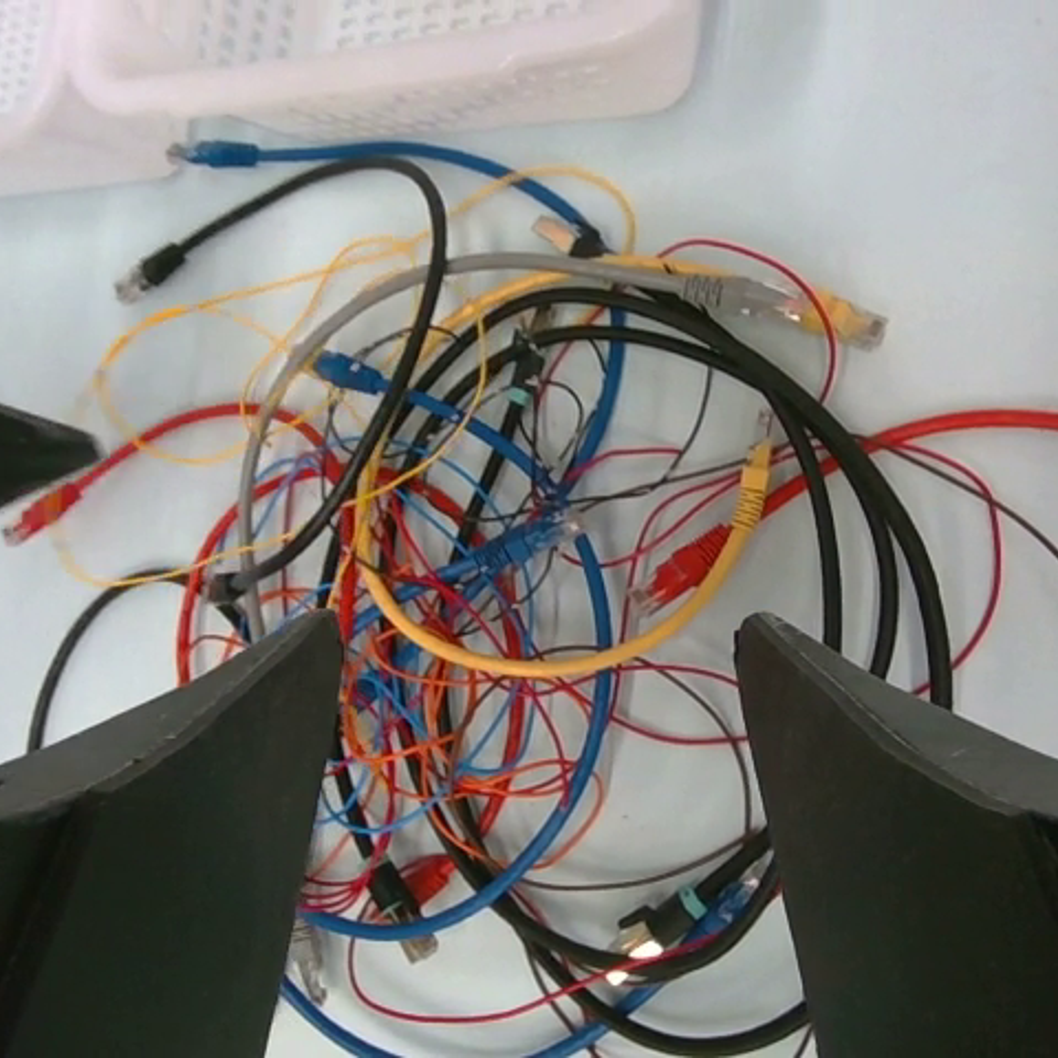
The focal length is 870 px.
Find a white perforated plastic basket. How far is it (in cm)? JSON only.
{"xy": [309, 67], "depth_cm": 28.7}
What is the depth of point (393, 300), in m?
0.391
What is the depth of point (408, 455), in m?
0.361
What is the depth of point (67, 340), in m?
0.475
